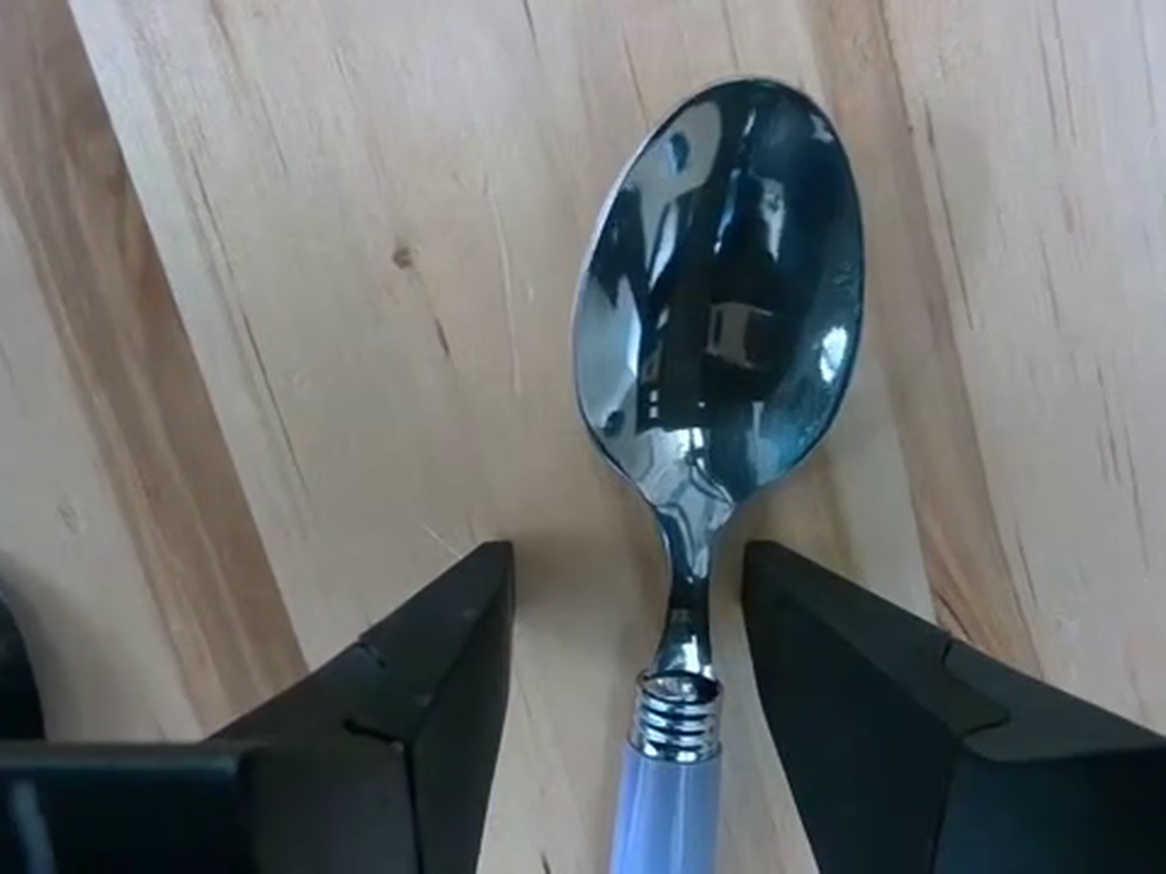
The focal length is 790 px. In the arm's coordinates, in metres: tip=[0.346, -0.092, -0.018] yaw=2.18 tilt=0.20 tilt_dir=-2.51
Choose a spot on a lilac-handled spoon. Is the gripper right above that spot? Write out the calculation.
Lilac-handled spoon: pixel (717, 413)
Where the gripper would land: (636, 580)
Error right in the picture ~ 0.008 m
Error up in the picture ~ 0.025 m
Picture right, in the arm's axes = (cos(yaw), sin(yaw)) = (cos(2.18), sin(2.18)) = (-0.572, 0.820)
Picture up, in the arm's axes = (-sin(yaw), cos(yaw)) = (-0.820, -0.572)
Move = error right * picture right + error up * picture up = 0.008 * (-0.572, 0.820) + 0.025 * (-0.820, -0.572) = (-0.025, -0.008) m
Target = tip + move = (0.346, -0.092) + (-0.025, -0.008) = (0.321, -0.100) m
Length of the move = sqrt((-0.025)**2 + (-0.008)**2) = 0.026 m
Lined up (within 0.02 m)? 0.026 >= 0.02, so no
